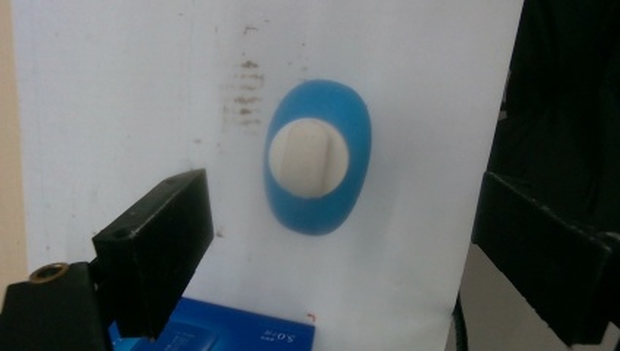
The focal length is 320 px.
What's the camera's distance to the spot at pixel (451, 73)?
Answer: 11.4 inches
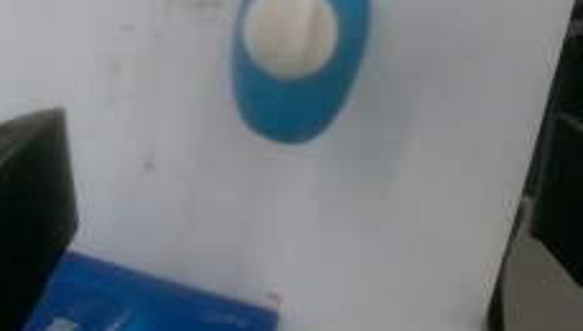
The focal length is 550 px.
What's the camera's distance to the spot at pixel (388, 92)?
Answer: 14.8 inches
